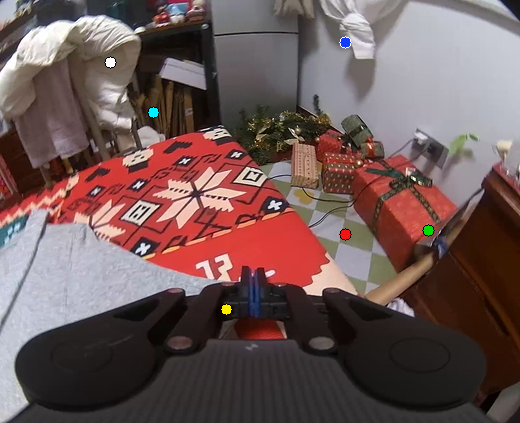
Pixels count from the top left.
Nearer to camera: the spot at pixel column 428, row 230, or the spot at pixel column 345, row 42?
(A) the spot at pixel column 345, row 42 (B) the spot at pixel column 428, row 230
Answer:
(B)
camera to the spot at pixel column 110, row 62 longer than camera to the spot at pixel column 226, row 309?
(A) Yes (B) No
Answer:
(A)
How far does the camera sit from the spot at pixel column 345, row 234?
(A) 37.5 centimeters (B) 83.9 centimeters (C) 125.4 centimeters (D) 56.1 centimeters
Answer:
(B)
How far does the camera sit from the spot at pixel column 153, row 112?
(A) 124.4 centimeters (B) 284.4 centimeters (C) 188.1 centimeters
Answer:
(A)
